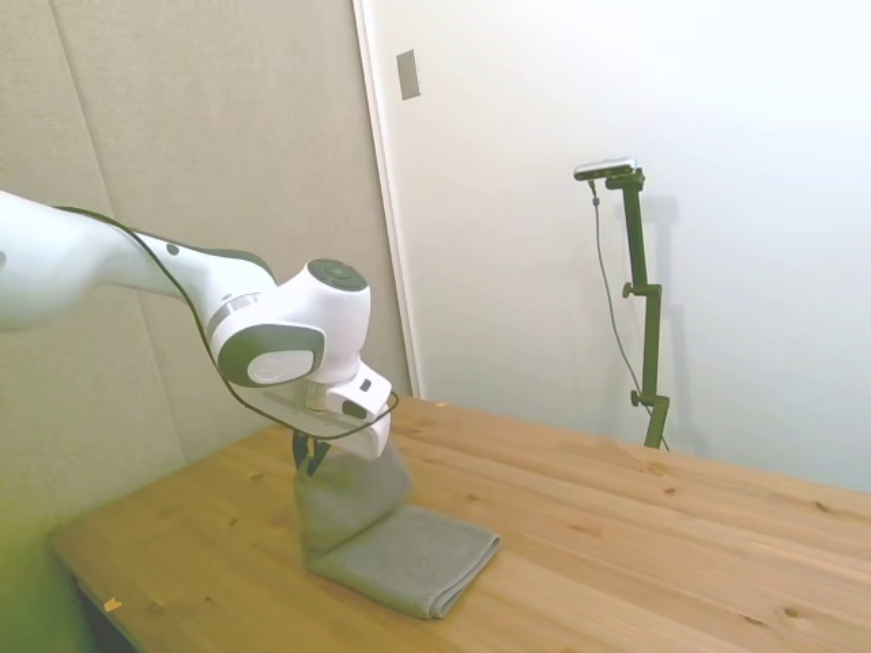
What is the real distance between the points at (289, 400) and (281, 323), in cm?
18.0
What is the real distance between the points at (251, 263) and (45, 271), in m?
0.244
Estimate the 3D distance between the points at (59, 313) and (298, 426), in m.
0.343
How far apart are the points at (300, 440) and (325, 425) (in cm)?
6.4
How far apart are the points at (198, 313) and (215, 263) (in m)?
0.062
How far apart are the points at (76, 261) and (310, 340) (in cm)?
22.1
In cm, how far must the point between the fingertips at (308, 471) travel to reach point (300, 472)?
1.5
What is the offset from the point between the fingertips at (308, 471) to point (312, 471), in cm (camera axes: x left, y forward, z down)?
-1.1, -2.0, -0.6
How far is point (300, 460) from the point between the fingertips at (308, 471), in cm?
3.5
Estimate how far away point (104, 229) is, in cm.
48.9
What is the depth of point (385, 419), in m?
0.695
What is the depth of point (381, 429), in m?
0.683
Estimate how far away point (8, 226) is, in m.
0.385
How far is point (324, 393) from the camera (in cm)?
64.5
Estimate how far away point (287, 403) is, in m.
0.705
